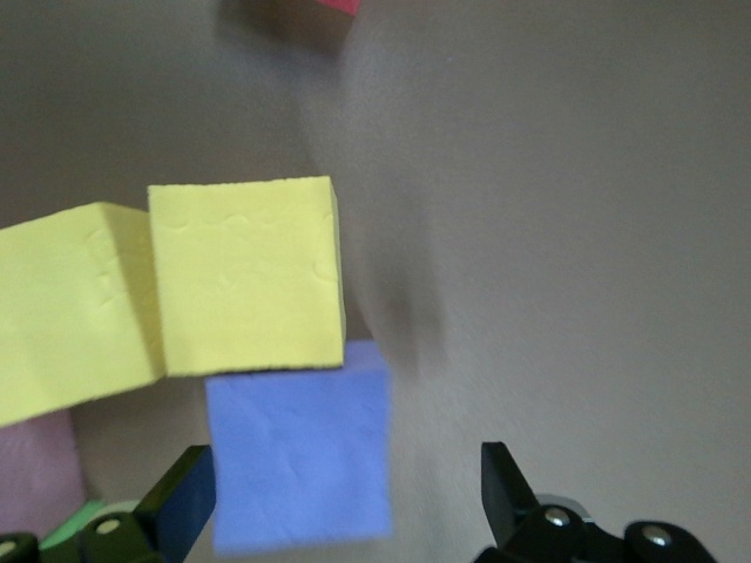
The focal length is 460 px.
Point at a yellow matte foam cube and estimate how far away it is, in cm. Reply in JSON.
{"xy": [247, 252], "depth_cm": 15.1}
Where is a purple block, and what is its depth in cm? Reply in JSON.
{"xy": [42, 492], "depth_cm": 18.6}
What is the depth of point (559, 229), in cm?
21.6
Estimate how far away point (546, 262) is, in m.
0.22
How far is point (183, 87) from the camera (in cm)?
20.5
